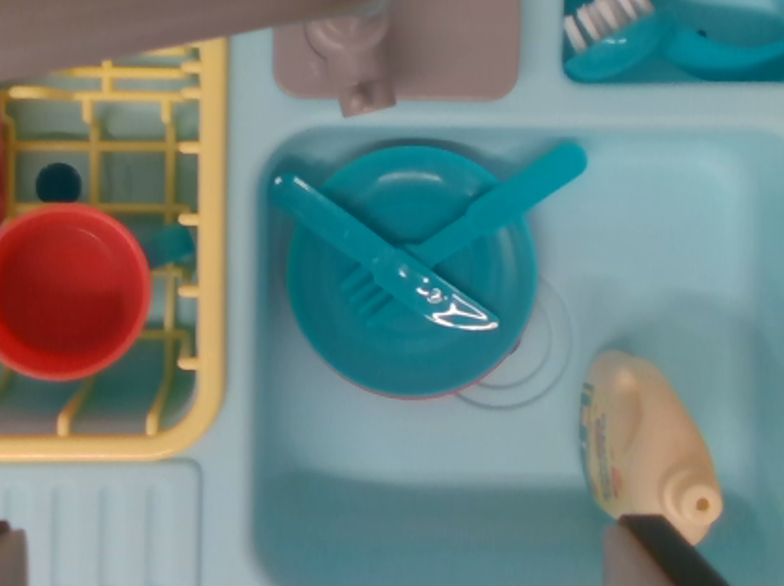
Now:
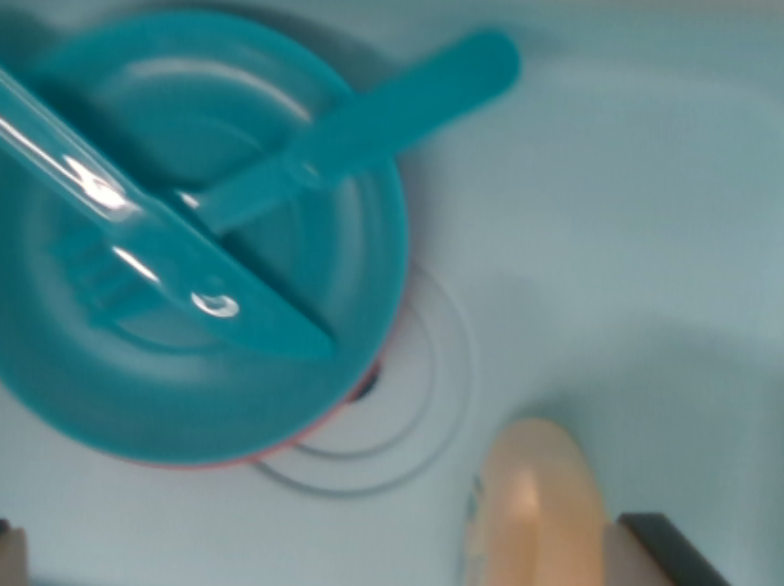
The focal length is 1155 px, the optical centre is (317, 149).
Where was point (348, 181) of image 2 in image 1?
[503, 229]
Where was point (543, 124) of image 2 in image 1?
[596, 188]
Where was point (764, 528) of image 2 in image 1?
[740, 397]
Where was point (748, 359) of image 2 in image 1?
[720, 305]
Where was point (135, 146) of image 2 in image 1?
[380, 222]
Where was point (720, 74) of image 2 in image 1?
[687, 153]
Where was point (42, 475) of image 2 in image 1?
[336, 416]
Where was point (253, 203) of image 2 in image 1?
[449, 247]
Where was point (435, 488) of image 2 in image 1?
[558, 398]
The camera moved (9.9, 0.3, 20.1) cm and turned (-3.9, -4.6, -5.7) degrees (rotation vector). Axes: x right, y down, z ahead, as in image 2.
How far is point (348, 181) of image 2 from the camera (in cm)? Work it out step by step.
In image 1: (503, 229)
Lens distortion: small
Without the rotation = (503, 229) rotated by (3.9, 4.6, 5.7) degrees = (594, 174)
Disparity in x = 594 - 348 = 246 px
Pixels from centre = 594 - 317 = 277 px
Depth = (focal length × move right - pixels from centre × move ahead) / disparity = (1155 × 9.9 - 277 × 20.1) / 246 = (11434.5 - 5567.7) / 246 = 5866.8 / 246 = 23.8 cm
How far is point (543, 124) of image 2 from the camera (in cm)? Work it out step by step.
In image 1: (596, 188)
Lens distortion: small
Without the rotation = (596, 188) rotated by (3.9, 4.6, 5.7) degrees = (694, 142)
Disparity in x = 694 - 543 = 151 px
Pixels from centre = 694 - 317 = 377 px
Depth = (focal length × move right - pixels from centre × move ahead) / disparity = (1155 × 9.9 - 377 × 20.1) / 151 = (11434.5 - 7577.7) / 151 = 3856.8 / 151 = 25.5 cm
